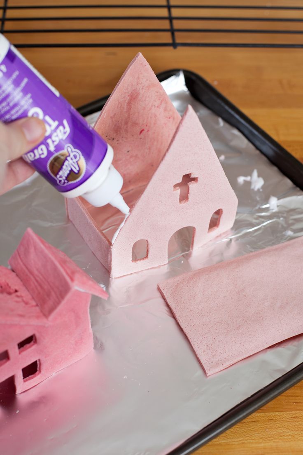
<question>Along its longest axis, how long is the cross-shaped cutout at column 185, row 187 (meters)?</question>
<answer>0.026 m.</answer>
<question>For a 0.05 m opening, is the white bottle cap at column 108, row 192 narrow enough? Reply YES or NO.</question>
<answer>YES.</answer>
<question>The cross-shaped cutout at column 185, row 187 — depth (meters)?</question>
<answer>0.594 m.</answer>
